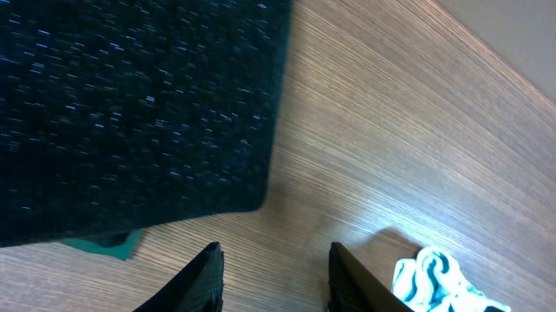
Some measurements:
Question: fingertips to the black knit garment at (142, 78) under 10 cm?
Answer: yes

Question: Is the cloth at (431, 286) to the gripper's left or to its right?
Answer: right

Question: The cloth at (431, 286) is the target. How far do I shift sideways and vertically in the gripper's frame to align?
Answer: right: 17.5 cm; down: 20.2 cm

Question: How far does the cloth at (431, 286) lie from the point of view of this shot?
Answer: roughly 31.9 cm

